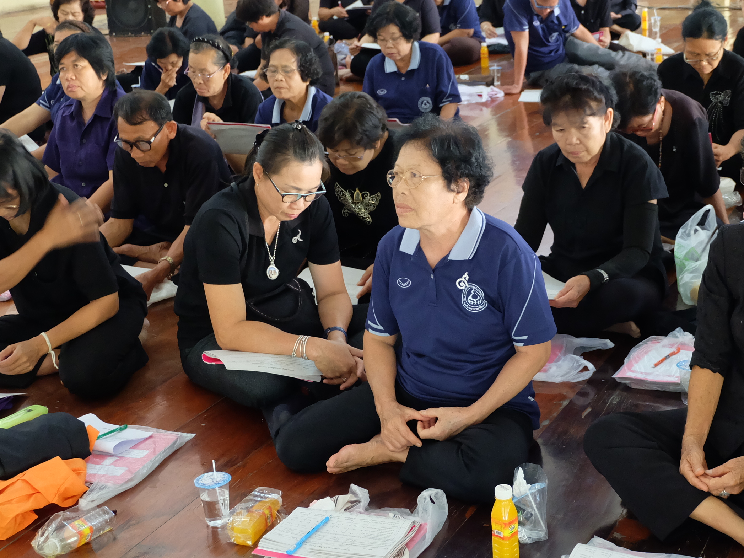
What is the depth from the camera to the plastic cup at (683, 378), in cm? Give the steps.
Edges: (679, 360), (686, 403)
Real size across the line of sight ≈ 11.1 cm
Size in the image = √((686 − 679)² + (403 − 360)²) = 44 px
Focal length ≈ 1230 px
Depth = focal length × real size ÷ size in the image = 1230 × 11.1 ÷ 44 = 310.3 cm
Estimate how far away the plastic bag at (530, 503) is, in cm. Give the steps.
Edges: (528, 463), (530, 543)
Real size across the line of sight ≈ 16.8 cm
Size in the image = √((530 − 528)² + (543 − 463)²) = 80 px
Depth = focal length × real size ÷ size in the image = 1230 × 16.8 ÷ 80 = 258.3 cm
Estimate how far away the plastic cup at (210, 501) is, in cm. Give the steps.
Edges: (214, 470), (212, 526)
Real size across the line of sight ≈ 12.3 cm
Size in the image = √((214 − 212)² + (526 − 470)²) = 56 px
Depth = focal length × real size ÷ size in the image = 1230 × 12.3 ÷ 56 = 270.2 cm
